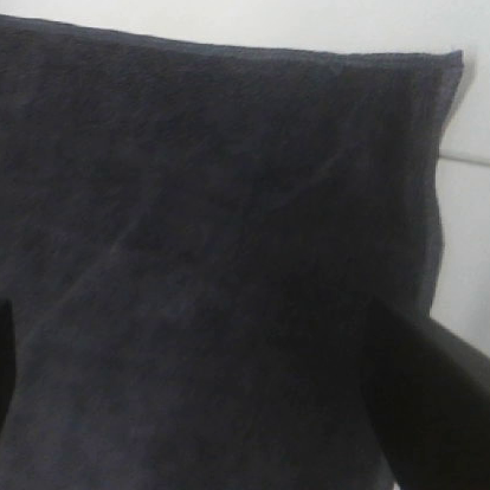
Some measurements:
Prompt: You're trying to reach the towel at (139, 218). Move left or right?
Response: Left, no doubt.

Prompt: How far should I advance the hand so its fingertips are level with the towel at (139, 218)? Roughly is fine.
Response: Approx. 122 mm.

